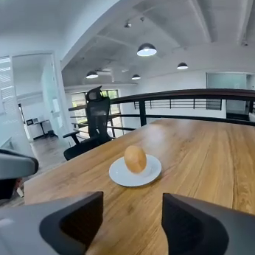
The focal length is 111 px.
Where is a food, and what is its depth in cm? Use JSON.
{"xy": [135, 158], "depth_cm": 28.1}
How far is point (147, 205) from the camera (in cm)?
21.0
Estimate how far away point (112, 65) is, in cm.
537.2
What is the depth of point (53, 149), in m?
3.106
